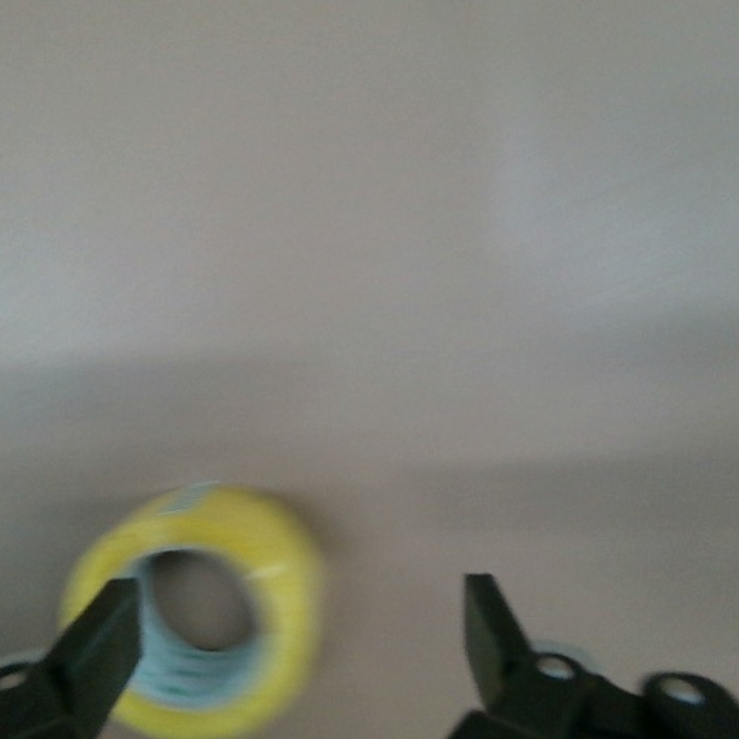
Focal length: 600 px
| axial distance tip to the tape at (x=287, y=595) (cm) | 10.0 |
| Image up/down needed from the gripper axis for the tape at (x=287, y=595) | down |
